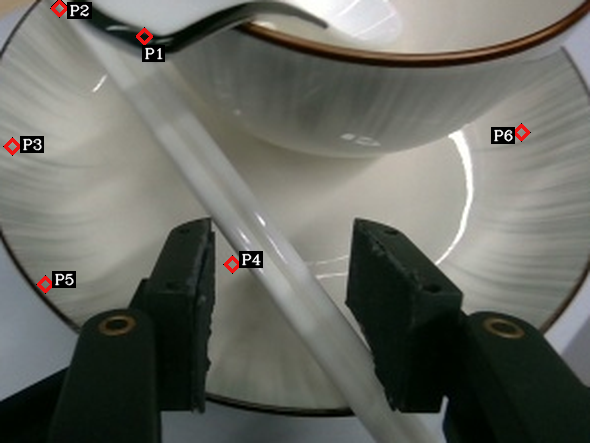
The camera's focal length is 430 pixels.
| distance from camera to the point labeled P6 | 5.9 in. |
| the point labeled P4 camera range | 5.0 in. |
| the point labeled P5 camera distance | 3.9 in. |
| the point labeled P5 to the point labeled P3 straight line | 1.8 in. |
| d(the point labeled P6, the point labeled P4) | 4.1 in. |
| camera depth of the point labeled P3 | 4.5 in. |
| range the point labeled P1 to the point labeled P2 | 4.4 in. |
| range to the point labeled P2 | 5.3 in. |
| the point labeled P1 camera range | 2.0 in. |
